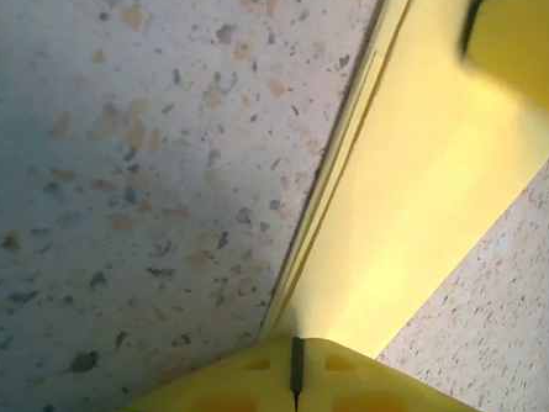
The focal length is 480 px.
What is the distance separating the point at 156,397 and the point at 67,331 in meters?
0.017

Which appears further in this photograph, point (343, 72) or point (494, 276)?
point (494, 276)

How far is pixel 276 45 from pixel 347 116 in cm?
2.0

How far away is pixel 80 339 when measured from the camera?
0.214ft

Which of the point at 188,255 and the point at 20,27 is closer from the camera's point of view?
the point at 20,27

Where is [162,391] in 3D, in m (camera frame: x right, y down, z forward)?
(-0.016, 0.027, 0.072)

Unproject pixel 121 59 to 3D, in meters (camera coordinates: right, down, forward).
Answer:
(-0.018, -0.017, 0.056)

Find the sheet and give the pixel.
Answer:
(438, 167)

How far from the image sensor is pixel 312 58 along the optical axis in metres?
0.074

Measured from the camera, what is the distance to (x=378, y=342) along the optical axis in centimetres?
11.7

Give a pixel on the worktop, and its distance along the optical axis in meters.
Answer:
(82, 141), 0.056 meters

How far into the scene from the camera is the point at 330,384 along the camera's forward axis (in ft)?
0.240

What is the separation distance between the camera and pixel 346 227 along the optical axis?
93mm

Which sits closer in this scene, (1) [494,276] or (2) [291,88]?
(2) [291,88]

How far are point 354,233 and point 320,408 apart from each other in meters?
0.037

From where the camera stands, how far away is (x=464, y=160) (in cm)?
11.3

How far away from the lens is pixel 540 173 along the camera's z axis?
14.8 cm

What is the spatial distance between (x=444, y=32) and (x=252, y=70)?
4.6 centimetres

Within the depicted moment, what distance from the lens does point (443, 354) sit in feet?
0.477
